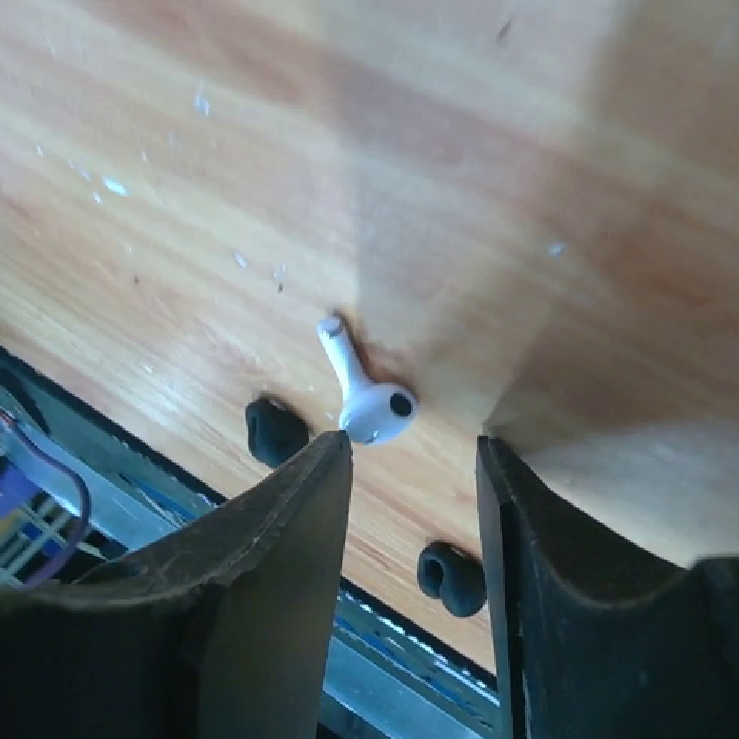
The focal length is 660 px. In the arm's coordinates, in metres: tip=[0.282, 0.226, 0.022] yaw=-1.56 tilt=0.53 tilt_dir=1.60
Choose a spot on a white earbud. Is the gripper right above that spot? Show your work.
White earbud: pixel (379, 407)
Spot straight below the gripper: (436, 418)
Gap right in the image ≈ -0.010 m
Gap up in the image ≈ 0.006 m
Image right, in the arm's axes = (cos(yaw), sin(yaw)) = (cos(-1.56), sin(-1.56)) = (0.011, -1.000)
Image up, in the arm's axes = (-sin(yaw), cos(yaw)) = (1.000, 0.011)
Move = gap right × image right + gap up × image up = -0.010 × (0.011, -1.000) + 0.006 × (1.000, 0.011) = (0.006, 0.010) m
Goal = tip + move = (0.282, 0.226) + (0.006, 0.010) = (0.288, 0.236) m
Distance to move = √(0.006² + 0.010²) = 0.012 m
Lined up (within 0.02 m)? 0.012 < 0.02, so yes
